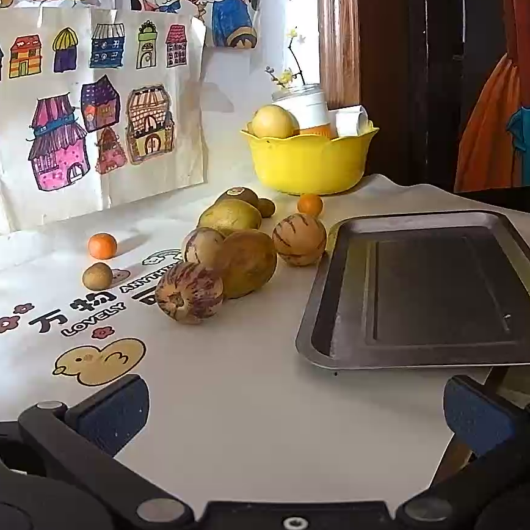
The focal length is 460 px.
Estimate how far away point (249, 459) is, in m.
0.224
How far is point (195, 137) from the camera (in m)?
0.647
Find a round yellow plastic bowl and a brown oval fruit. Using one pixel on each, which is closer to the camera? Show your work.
Round yellow plastic bowl: at (302, 163), depth ≈ 62.1 cm
Brown oval fruit: at (298, 235), depth ≈ 42.9 cm
Comparison: 42.9 < 62.1
Closer to the camera: brown oval fruit
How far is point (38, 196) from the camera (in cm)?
46.7
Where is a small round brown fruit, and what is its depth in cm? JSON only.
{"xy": [99, 276], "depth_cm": 40.3}
